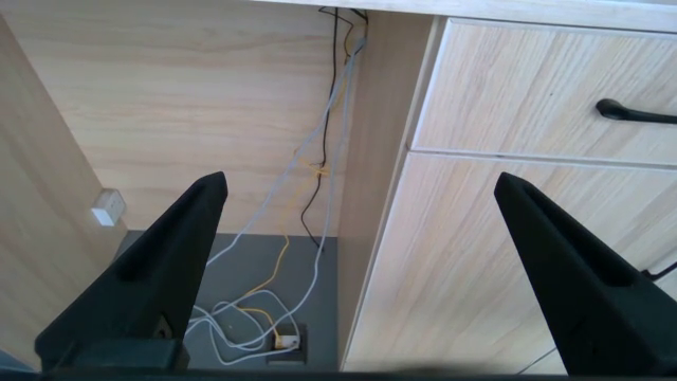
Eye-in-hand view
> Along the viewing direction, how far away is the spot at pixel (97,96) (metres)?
0.854 metres
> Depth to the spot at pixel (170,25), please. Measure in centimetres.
73.0 centimetres
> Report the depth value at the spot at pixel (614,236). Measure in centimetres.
43.4 centimetres
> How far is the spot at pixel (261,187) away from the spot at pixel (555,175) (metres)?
0.832 metres
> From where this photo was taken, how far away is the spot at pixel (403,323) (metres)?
0.628 metres
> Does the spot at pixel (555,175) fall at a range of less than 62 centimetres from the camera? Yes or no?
yes
